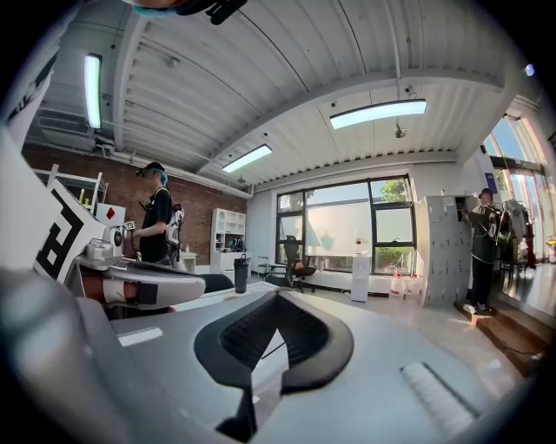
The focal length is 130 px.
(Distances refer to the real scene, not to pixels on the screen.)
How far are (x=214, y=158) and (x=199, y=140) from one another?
17.59 inches

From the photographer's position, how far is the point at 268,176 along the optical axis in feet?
11.775

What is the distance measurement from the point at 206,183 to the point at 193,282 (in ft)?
12.215

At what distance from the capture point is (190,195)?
3027 millimetres

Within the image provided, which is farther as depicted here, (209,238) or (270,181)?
(270,181)

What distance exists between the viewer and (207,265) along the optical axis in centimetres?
327.8

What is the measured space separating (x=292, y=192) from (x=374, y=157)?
2.386 metres

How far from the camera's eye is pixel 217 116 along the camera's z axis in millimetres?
1538

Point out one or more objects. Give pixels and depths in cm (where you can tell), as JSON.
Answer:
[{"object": "person", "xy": [158, 220]}, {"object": "black bottle", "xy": [241, 274], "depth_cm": 75.2}]

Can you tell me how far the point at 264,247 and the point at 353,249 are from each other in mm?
2404

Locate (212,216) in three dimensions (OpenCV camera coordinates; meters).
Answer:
(-1.836, -0.261, 3.492)

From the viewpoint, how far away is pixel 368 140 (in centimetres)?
183.4

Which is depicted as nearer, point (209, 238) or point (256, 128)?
point (256, 128)

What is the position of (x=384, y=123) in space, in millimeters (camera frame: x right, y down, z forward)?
(1650, -1580, 1388)

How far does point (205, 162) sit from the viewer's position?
263.2cm

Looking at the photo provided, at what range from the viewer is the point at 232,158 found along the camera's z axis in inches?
105.47

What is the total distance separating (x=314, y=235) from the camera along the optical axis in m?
3.397

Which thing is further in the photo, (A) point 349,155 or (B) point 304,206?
(B) point 304,206
